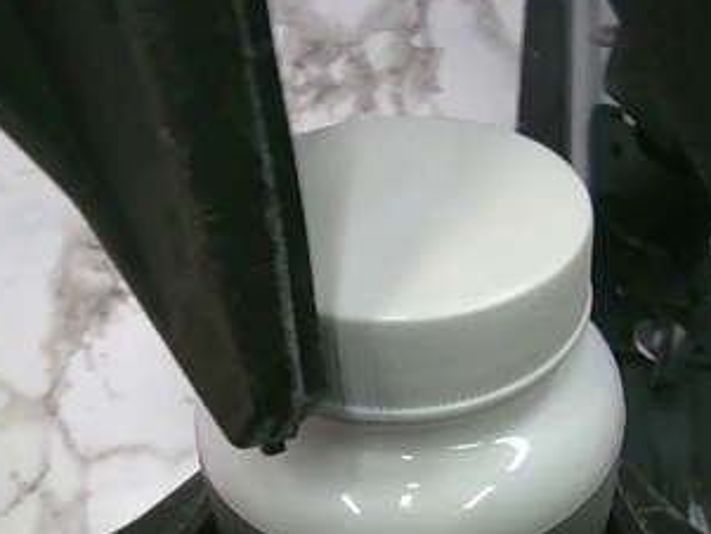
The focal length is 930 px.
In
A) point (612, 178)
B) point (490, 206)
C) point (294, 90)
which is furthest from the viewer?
point (294, 90)

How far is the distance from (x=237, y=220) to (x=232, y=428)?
0.021m

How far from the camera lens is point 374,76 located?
0.596 m

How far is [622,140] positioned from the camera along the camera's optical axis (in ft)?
1.829

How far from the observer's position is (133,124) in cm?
7.2

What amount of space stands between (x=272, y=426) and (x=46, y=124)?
1.33 inches

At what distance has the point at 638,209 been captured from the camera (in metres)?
0.486

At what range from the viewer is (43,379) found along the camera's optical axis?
0.426 m

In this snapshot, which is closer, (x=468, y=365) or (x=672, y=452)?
(x=468, y=365)

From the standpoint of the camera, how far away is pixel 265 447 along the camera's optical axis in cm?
9.0

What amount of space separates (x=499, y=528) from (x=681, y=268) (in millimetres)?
440

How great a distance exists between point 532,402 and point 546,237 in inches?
0.66

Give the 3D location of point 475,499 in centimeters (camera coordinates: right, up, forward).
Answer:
(1.2, -2.3, 8.8)

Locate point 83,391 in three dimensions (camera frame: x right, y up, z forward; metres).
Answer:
(-0.120, -0.056, 0.424)

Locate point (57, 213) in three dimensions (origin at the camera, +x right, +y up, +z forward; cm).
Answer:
(-14.9, 2.6, 49.3)

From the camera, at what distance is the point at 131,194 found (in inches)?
3.15

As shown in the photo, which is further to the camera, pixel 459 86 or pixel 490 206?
pixel 459 86

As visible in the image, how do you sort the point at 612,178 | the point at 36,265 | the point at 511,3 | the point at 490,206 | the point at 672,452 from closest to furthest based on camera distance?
the point at 490,206 → the point at 672,452 → the point at 36,265 → the point at 612,178 → the point at 511,3

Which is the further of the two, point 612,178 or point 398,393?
point 612,178

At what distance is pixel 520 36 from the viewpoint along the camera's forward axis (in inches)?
25.33

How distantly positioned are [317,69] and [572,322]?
524mm

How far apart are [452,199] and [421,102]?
1.641ft

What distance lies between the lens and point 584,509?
0.094 metres
